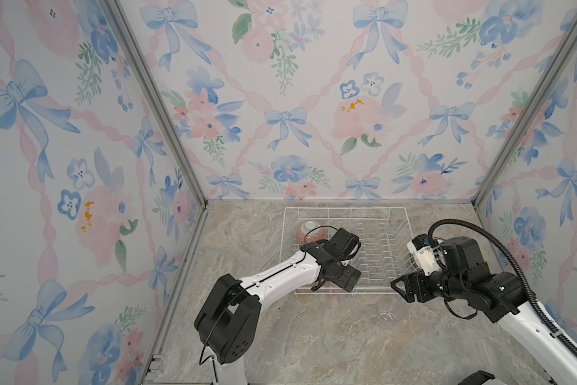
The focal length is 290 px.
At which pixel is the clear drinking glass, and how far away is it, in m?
(392, 309), 0.894 m
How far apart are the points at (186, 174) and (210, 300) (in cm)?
77.3
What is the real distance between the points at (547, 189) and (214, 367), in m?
1.04
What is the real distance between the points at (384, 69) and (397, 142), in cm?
26.7
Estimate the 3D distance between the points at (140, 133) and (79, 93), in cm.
22.5
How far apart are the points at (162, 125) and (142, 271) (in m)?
0.48
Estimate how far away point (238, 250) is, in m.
1.07
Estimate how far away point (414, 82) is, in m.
0.90
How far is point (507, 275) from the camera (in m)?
0.52
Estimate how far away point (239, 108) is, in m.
0.95
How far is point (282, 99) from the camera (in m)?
0.93
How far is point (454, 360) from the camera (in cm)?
83.4
